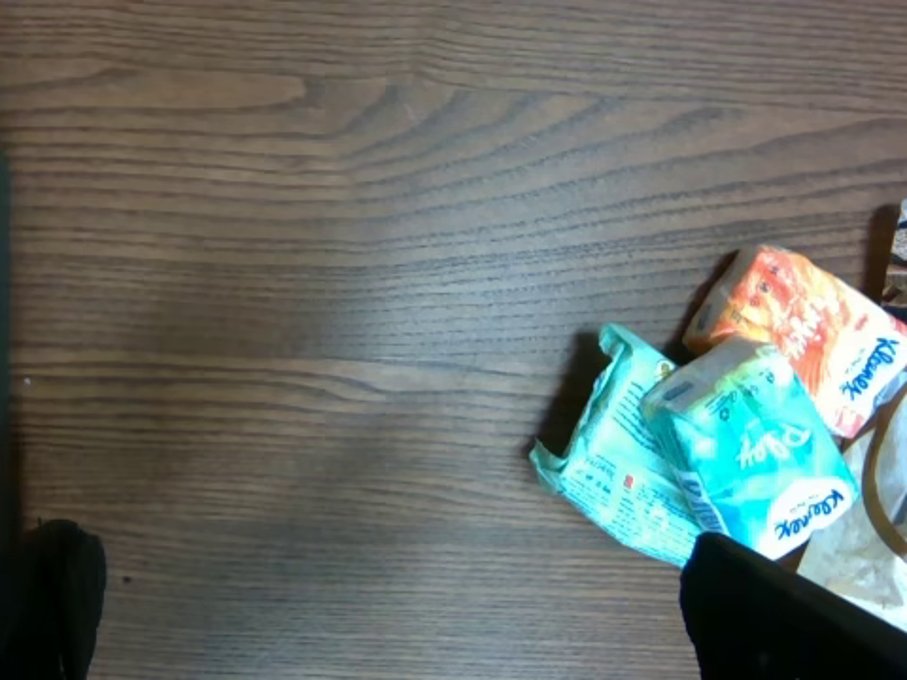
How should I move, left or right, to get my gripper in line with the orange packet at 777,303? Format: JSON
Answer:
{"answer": "right"}
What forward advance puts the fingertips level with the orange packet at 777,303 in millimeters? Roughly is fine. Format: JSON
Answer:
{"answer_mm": 162}
